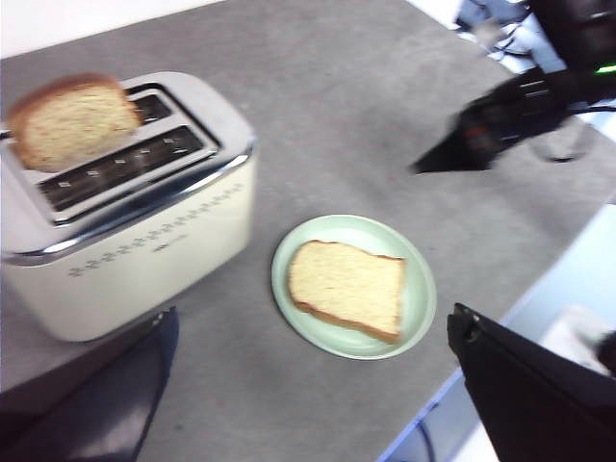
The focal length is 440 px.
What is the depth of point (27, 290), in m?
0.36
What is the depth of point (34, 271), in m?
0.34
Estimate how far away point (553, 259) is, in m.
0.65
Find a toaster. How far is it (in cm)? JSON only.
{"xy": [143, 251], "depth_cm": 39.7}
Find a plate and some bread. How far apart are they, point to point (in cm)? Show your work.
Plate: at (419, 290), depth ≈ 57.4 cm
Bread: at (347, 288), depth ≈ 54.1 cm
Difference across the image ≈ 9.6 cm
Depth difference = 57.4 - 54.1 = 3.3 cm
Straight-line distance = √(difference across the image² + depth difference²) = √(9.6² + 3.3²) = 10.2 cm
